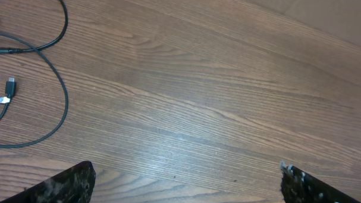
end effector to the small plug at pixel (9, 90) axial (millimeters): 223
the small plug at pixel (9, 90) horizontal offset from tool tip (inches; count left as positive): 12
